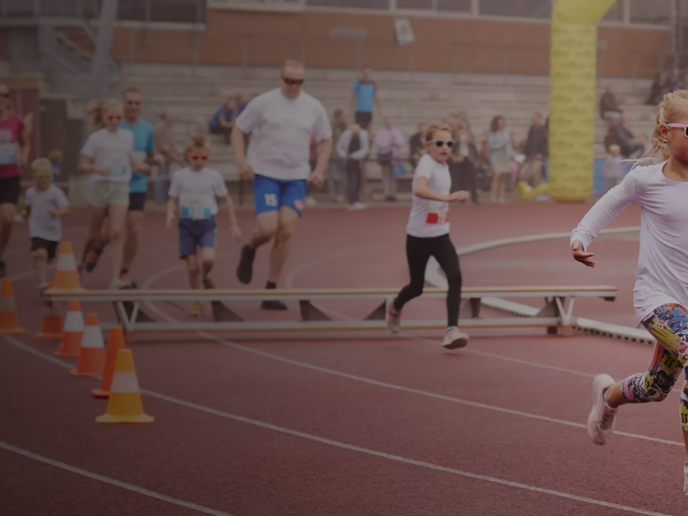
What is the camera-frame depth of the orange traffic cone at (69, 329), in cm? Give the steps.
Opposite edges: (78, 300), (65, 357)
Physical size across the view ≈ 40.4 cm
Apparent size = √((78 - 65)² + (357 - 300)²) = 58 px
Focal length ≈ 1690 px
Depth = focal length × physical size / apparent size = 1690 × 40.4 / 58 = 1177.2 cm
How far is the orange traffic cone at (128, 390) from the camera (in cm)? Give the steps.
Opposite edges: (125, 348), (124, 422)
Physical size across the view ≈ 39.8 cm
Apparent size = √((125 - 124)² + (422 - 348)²) = 74 px
Depth = focal length × physical size / apparent size = 1690 × 39.8 / 74 = 908.9 cm
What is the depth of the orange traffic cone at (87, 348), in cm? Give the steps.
Opposite edges: (97, 314), (83, 376)
Physical size across the view ≈ 40.4 cm
Apparent size = √((97 - 83)² + (376 - 314)²) = 64 px
Depth = focal length × physical size / apparent size = 1690 × 40.4 / 64 = 1066.8 cm
